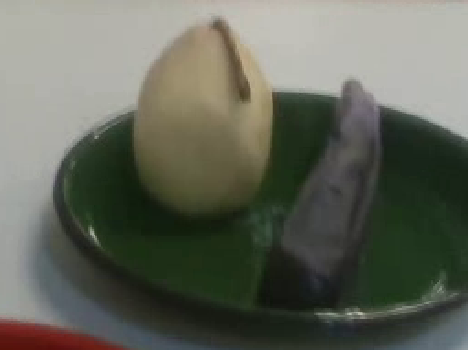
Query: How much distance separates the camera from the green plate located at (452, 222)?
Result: Along the camera's viewing axis, the green plate located at (452, 222) is 551 mm out.
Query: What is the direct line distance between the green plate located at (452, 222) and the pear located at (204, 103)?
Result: The segment joining the green plate located at (452, 222) and the pear located at (204, 103) has a length of 140 mm.
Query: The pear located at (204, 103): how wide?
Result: Width-wise, the pear located at (204, 103) comes in at 66 mm.
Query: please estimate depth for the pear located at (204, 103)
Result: In camera coordinates, the pear located at (204, 103) has a depth of 510 mm.
